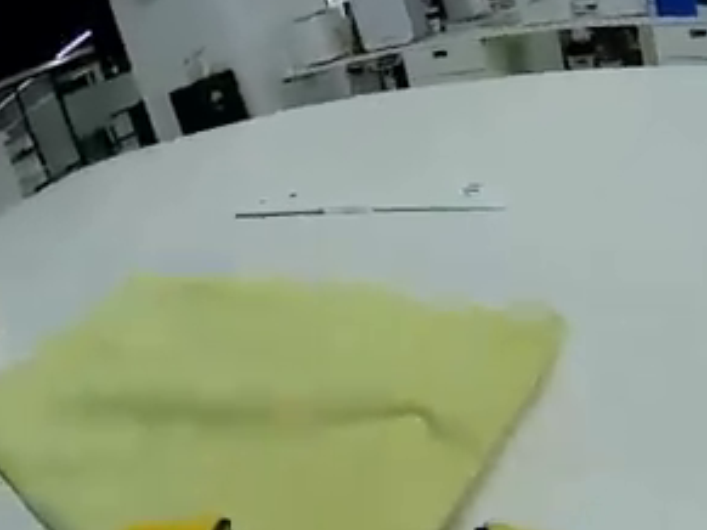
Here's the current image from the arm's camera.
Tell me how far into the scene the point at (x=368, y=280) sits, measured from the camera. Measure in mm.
329 mm
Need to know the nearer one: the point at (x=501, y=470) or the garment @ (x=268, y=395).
The point at (x=501, y=470)
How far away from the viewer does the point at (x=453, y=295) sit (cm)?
28.7 cm
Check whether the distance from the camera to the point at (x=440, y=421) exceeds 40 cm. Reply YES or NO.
NO
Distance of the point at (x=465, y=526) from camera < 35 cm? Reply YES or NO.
YES
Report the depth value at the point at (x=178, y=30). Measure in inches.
107.6 in
